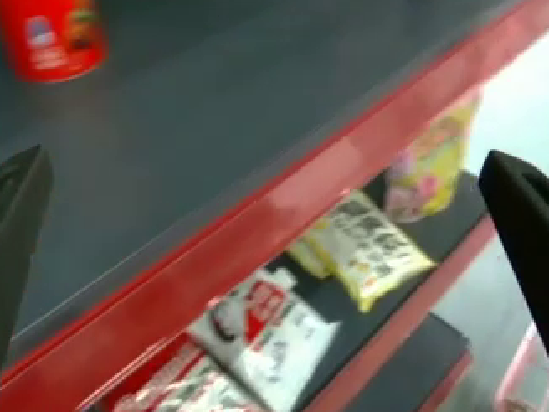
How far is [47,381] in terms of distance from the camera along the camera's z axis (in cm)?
24.9

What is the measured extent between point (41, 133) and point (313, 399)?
0.464m

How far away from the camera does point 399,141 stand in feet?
1.249

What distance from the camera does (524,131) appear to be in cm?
180.5

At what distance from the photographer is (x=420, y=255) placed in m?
0.790

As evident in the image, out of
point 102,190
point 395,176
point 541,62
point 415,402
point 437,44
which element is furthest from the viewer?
point 541,62

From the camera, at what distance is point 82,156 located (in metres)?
0.331

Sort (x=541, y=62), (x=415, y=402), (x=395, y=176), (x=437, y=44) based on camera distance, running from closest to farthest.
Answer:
1. (x=437, y=44)
2. (x=395, y=176)
3. (x=415, y=402)
4. (x=541, y=62)

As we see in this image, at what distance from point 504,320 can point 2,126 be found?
120.6cm

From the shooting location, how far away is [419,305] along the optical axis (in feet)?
2.534

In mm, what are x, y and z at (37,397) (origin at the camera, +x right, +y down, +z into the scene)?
(-109, 89, 248)

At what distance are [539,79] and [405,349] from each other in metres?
1.307

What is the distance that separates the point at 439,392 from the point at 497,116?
1.084 metres

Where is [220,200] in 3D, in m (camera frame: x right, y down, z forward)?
(-0.030, -0.003, 0.294)

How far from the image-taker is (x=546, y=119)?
184.8cm

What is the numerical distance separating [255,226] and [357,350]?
1.472 ft

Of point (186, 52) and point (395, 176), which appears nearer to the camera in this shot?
point (186, 52)

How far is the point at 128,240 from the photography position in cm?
28.1

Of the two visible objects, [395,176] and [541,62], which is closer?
[395,176]

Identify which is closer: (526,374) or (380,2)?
(380,2)

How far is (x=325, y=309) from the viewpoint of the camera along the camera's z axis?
2.432ft

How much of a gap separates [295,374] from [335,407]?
0.077 metres

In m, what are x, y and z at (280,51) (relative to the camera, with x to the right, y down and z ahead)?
(0.004, -0.113, 0.403)
